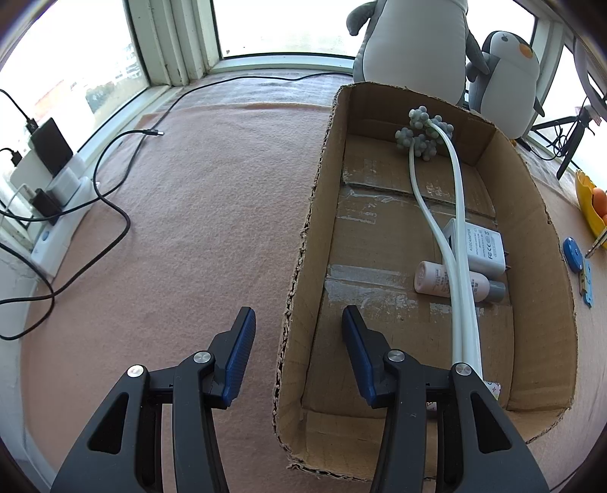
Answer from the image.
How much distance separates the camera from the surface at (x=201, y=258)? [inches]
6.1
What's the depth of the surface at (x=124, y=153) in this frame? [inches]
9.2
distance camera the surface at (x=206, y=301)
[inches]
5.5
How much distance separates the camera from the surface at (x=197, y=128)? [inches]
9.5
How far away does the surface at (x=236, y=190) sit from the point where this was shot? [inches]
7.3
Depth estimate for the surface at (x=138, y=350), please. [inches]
4.8
